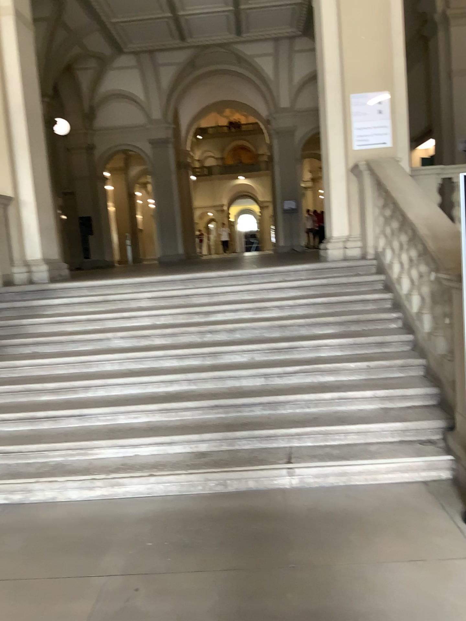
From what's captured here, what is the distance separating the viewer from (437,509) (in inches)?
115

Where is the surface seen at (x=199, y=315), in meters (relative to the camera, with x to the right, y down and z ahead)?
(-0.32, 0.11, 5.00)

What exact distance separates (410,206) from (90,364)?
303cm

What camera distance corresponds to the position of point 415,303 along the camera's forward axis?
4367 mm

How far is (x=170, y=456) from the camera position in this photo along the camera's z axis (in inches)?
140

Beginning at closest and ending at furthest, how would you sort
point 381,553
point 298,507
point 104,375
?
1. point 381,553
2. point 298,507
3. point 104,375

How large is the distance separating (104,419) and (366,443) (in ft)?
6.20

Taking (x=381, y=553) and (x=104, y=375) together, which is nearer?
(x=381, y=553)

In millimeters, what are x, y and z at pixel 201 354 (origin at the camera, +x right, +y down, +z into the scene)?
(-268, 443, 4547)

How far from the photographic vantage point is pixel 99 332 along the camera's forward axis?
494 cm

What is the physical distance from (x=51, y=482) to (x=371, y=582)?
2.18m

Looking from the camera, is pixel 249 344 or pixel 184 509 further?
pixel 249 344

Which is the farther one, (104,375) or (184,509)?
(104,375)

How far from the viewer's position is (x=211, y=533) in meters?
2.83

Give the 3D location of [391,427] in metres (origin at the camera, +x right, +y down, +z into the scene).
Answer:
(1.10, 0.85, 3.58)

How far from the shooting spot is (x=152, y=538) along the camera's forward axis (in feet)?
9.29

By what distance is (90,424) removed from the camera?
3.81 meters

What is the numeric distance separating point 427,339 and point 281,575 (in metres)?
2.35

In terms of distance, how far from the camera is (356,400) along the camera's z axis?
12.5 ft

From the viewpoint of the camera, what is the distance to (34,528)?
9.94 ft

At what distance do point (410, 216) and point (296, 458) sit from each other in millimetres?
2227

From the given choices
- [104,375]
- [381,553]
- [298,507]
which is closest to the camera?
[381,553]

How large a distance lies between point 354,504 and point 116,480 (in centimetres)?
154
